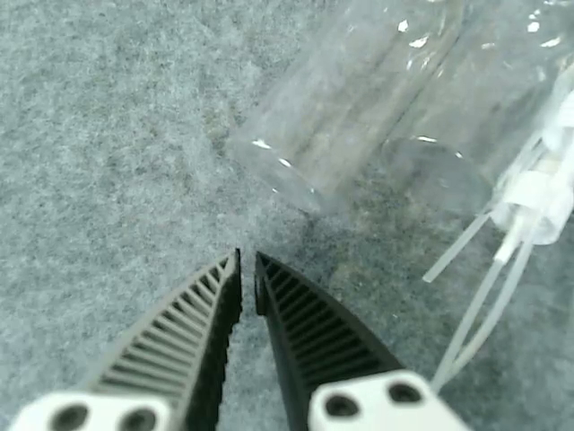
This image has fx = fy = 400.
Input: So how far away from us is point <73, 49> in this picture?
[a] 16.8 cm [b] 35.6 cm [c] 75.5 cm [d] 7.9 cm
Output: [a]
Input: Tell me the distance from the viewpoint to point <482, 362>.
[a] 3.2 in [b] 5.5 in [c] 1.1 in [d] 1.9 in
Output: [b]
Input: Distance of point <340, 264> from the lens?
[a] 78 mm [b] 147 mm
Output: [b]
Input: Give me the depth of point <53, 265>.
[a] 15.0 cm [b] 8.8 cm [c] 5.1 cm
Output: [a]
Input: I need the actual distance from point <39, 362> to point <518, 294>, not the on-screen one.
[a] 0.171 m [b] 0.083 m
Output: [a]
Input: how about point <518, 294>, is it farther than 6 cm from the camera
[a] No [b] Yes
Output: [b]
